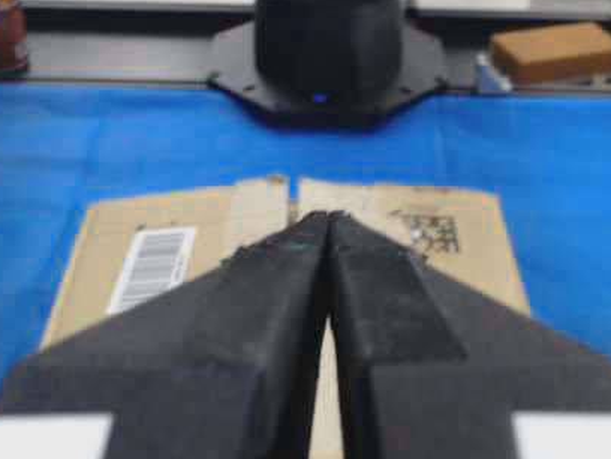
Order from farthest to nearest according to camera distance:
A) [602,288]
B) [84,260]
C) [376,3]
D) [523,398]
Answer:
[376,3]
[602,288]
[84,260]
[523,398]

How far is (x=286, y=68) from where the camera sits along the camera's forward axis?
80.8cm

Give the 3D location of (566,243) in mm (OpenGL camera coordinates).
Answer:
(175, -10, -635)

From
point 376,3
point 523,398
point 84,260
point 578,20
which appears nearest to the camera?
point 523,398

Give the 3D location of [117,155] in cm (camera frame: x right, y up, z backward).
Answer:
(-14.4, 5.7, -73.0)

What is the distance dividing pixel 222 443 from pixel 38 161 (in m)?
0.68

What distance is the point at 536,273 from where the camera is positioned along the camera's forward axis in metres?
0.60

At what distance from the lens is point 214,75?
835 mm

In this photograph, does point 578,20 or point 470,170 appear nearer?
point 470,170

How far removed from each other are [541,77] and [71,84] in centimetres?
42.0

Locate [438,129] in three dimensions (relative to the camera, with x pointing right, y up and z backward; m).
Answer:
(0.108, 0.081, -0.775)

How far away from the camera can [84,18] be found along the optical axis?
973 millimetres

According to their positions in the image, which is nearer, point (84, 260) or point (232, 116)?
point (84, 260)

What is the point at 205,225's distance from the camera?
0.47 meters

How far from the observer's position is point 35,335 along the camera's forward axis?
0.55 metres

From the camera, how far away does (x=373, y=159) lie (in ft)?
2.39

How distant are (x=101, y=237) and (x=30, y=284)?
140 millimetres

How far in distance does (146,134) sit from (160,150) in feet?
0.11

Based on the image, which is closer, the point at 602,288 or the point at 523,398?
the point at 523,398

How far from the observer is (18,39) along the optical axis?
88.5cm

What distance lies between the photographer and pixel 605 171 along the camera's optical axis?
0.72m

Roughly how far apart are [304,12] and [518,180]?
223 millimetres

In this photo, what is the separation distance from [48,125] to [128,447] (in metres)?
0.74
